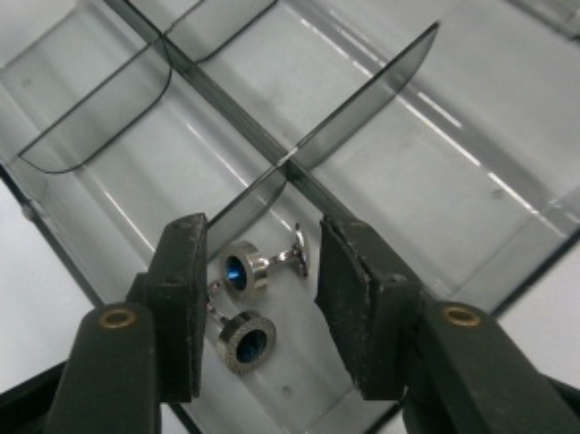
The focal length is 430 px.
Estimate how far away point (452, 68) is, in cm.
14.3
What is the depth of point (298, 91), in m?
0.149
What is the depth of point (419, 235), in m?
0.132
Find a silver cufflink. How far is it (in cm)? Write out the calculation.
Pixel: (245, 267)
Edge pixels: (222, 277), (306, 249)
Span in pixels = √((306 - 222)² + (277 - 249)²) = 89 px
Real span ≈ 2.8 cm
Depth = focal length × real span / span in pixels = 430 × 2.8 / 89 = 13.5 cm
